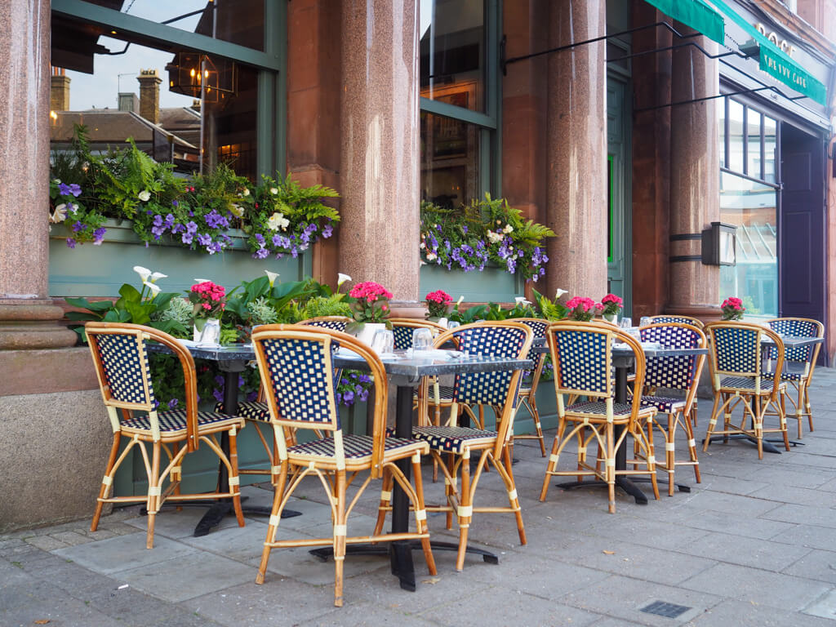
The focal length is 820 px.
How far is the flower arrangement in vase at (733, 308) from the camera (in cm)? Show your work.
Endpoints: (720, 308), (745, 308)
True span ≈ 25.4 cm
Apparent span = 745 − 720 = 25 px
Depth = focal length × true span / apparent span = 820 × 25.4 / 25 = 833.1 cm
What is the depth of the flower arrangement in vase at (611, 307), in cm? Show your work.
Endpoints: (611, 293), (611, 322)
True span ≈ 25.0 cm
Apparent span = 322 − 293 = 29 px
Depth = focal length × true span / apparent span = 820 × 25.0 / 29 = 706.9 cm
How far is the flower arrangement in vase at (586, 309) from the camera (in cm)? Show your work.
Endpoints: (566, 307), (602, 307)
True span ≈ 29.4 cm
Apparent span = 602 − 566 = 36 px
Depth = focal length × true span / apparent span = 820 × 29.4 / 36 = 669.7 cm
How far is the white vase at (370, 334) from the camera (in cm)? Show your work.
Endpoints: (355, 329), (387, 329)
True span ≈ 16.8 cm
Apparent span = 387 − 355 = 32 px
Depth = focal length × true span / apparent span = 820 × 16.8 / 32 = 430.5 cm
